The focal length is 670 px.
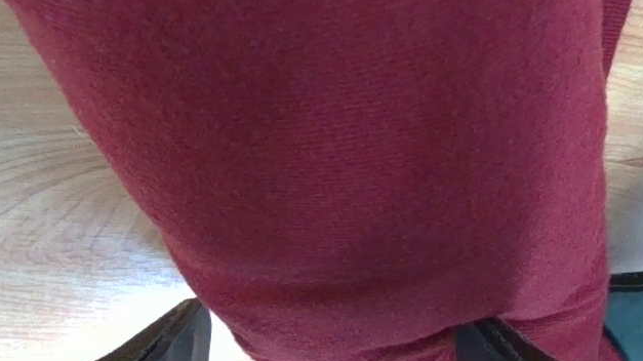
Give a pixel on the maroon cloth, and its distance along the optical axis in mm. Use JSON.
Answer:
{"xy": [363, 120], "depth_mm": 113}

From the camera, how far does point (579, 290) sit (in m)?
0.146

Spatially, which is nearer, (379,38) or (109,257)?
(379,38)

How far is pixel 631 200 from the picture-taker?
0.645ft

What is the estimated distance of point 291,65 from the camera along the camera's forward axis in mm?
105

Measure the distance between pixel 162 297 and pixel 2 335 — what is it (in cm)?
3.6

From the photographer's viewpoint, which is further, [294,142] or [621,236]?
[621,236]

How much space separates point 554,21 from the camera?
0.112 m

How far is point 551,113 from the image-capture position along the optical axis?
121 mm

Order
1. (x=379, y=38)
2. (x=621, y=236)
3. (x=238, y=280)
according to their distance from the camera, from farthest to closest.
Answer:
(x=621, y=236) → (x=238, y=280) → (x=379, y=38)

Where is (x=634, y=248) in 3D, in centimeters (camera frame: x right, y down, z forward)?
(10.2, 2.2, 21.3)

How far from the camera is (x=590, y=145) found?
130 mm

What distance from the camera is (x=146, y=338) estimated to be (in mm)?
115

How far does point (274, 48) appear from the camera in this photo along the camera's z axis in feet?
0.340

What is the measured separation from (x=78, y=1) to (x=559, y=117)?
3.26 inches

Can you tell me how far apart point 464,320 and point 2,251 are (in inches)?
3.76

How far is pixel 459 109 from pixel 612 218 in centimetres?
10.9

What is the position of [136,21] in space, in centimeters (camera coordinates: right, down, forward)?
(-2.6, -2.3, 9.8)
